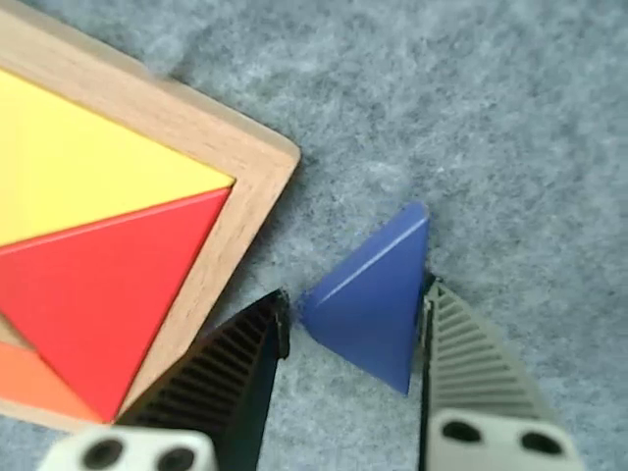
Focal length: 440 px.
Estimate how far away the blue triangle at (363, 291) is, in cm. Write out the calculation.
Physical size ≈ 2.7 cm
Opposite edges: (316, 285), (418, 299)
Size in the image = √((418 - 316)² + (299 - 285)²) = 103 px
Depth = focal length × physical size / size in the image = 440 × 2.7 / 103 = 11.5 cm
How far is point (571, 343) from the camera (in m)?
0.137
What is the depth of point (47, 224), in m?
0.099
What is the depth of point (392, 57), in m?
0.089
